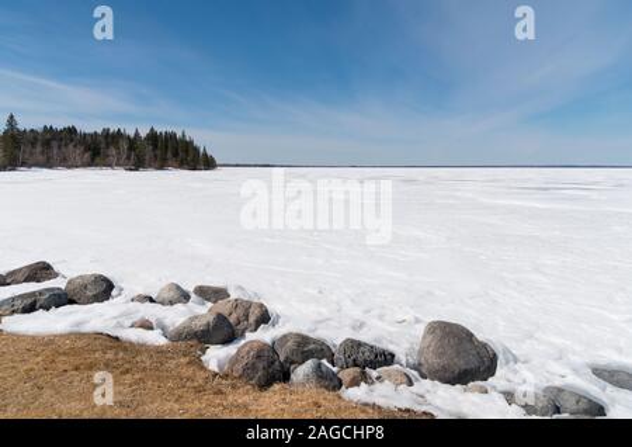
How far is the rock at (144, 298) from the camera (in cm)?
632.2
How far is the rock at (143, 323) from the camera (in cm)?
552.3
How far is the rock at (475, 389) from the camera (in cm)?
428.9
